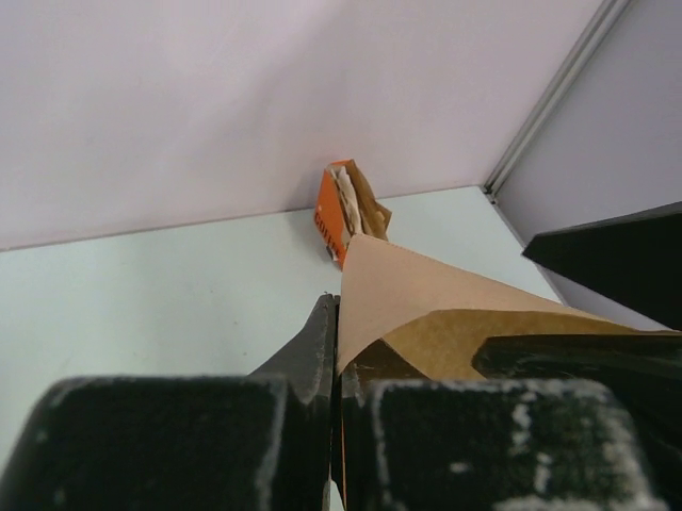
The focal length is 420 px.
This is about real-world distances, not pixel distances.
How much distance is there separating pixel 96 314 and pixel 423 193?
627 mm

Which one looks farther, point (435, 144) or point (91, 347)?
point (435, 144)

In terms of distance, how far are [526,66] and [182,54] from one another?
550 mm

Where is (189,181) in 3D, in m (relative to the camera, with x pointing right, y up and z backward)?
(-0.237, 0.117, -0.632)

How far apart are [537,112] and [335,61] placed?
0.45 metres

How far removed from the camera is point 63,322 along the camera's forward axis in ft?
1.84

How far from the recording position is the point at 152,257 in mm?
649

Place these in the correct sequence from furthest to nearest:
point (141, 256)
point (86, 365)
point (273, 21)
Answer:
point (141, 256) > point (86, 365) > point (273, 21)

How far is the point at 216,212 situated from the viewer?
706mm

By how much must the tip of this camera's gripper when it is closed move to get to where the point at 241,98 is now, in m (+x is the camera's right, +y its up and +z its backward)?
(-0.136, 0.231, -0.402)

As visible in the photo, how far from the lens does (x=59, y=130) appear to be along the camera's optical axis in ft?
1.63

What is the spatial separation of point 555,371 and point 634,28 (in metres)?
0.76

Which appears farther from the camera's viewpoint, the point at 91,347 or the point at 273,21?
the point at 91,347

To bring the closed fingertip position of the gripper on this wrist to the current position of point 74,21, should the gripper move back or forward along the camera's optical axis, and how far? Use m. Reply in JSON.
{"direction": "forward", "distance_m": 0.268}

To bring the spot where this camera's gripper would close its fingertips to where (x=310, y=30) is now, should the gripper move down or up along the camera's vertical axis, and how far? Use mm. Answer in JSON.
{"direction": "up", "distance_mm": 300}

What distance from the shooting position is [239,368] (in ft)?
1.88

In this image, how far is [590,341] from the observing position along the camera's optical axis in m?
0.12

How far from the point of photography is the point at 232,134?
0.59m

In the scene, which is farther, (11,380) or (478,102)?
(478,102)

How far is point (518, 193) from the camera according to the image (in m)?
0.91

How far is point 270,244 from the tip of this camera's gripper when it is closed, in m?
0.58

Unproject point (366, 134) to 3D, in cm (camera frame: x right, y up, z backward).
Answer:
(3.5, 20.5, -69.0)

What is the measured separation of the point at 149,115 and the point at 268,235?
269mm

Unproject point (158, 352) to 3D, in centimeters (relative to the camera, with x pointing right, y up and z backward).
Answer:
(-25.4, -12.9, -56.5)

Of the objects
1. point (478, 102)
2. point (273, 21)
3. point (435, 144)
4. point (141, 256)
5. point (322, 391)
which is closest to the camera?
point (322, 391)

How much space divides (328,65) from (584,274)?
0.48 m

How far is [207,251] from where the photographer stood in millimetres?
676
